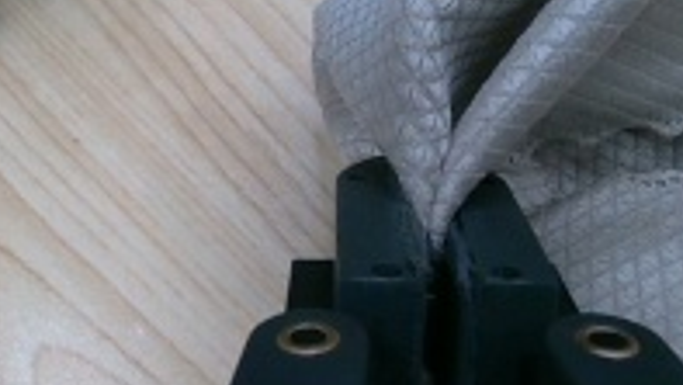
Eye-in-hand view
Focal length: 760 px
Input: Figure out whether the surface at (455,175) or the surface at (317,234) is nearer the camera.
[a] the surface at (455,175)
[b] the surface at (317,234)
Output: a
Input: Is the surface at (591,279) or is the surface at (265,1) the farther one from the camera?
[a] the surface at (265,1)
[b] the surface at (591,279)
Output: a
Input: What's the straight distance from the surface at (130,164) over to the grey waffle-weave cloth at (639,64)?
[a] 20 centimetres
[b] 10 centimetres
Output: b
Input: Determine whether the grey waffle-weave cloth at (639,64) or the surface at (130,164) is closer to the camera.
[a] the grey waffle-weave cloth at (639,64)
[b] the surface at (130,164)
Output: a
